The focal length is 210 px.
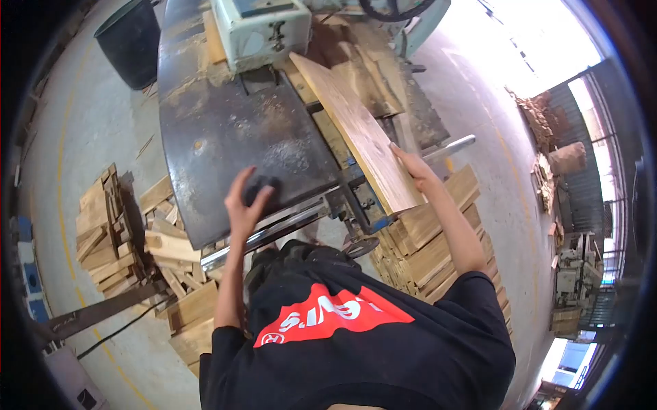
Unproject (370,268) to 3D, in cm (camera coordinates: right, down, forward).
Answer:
(29.5, 40.8, 138.1)

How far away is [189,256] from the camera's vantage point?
1093 mm

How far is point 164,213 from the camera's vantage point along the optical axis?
3.740ft

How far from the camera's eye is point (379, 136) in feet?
1.604

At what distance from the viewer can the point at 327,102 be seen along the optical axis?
1.330 ft

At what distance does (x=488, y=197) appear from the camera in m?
1.877

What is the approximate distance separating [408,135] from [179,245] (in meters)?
1.400

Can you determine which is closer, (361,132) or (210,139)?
(361,132)

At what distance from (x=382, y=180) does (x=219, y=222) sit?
0.418m

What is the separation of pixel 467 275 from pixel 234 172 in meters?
0.605

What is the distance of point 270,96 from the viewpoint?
57.6cm

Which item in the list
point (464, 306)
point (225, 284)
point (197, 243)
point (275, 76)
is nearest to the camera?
point (464, 306)

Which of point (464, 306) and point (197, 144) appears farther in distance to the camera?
point (197, 144)

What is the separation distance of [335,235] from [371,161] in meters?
1.104

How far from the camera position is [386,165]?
41.5 centimetres

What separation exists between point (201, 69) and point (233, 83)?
0.164 metres

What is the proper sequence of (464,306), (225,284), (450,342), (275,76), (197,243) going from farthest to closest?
(275,76), (197,243), (225,284), (464,306), (450,342)

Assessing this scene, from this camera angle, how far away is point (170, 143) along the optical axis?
19.21 inches

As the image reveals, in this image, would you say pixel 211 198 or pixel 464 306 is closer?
pixel 464 306

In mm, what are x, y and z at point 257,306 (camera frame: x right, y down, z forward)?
(-141, 195, 373)

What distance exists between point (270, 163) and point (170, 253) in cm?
107.9

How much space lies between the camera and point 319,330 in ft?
0.777

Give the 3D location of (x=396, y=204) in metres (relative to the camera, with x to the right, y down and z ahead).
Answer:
(0.117, -0.009, 0.347)
